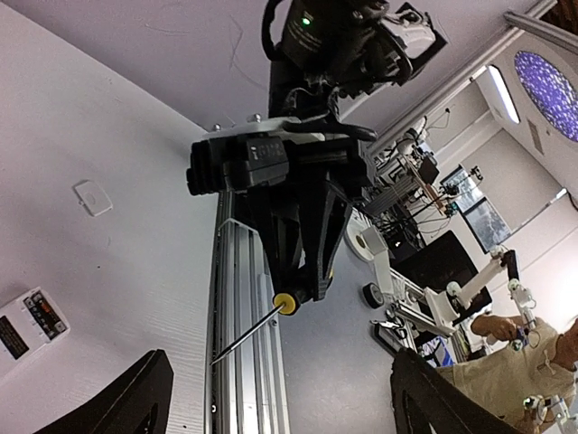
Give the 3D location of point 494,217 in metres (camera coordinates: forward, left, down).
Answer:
(4.451, -3.699, 0.100)

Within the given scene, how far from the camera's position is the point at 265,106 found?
0.676m

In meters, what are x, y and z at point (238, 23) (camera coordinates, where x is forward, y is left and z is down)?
(0.544, 0.085, -0.384)

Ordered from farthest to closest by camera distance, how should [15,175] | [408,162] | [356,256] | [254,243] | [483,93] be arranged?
[483,93]
[408,162]
[356,256]
[254,243]
[15,175]

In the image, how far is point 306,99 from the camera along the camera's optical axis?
22.4 centimetres

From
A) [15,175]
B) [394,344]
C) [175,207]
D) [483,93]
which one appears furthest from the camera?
[483,93]

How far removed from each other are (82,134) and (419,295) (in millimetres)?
1005

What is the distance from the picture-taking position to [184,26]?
1.746 ft

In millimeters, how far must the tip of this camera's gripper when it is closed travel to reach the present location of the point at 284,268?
119

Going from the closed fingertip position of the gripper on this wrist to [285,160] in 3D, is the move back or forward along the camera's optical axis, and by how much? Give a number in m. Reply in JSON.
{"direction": "forward", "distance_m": 0.065}

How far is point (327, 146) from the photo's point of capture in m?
0.196

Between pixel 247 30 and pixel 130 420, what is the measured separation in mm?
654

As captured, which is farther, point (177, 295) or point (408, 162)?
point (408, 162)

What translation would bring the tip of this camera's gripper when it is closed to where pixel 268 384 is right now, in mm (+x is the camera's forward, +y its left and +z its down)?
(259, 15, 168)

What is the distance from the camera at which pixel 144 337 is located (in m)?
0.293

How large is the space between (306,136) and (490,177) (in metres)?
5.962

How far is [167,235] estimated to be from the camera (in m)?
0.406

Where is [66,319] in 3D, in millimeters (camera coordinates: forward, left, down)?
(235, 207, 104)

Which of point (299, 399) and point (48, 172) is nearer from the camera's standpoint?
point (48, 172)

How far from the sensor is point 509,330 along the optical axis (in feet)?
2.364

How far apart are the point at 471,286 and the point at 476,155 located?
5.323m

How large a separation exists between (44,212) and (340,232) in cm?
32.0

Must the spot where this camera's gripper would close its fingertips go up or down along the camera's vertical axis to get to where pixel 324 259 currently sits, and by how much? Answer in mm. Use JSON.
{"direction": "up", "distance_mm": 20}

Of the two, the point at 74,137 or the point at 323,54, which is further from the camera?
the point at 74,137

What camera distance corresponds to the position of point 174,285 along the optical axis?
366 millimetres

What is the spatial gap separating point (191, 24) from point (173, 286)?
504 mm

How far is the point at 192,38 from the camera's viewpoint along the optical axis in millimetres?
551
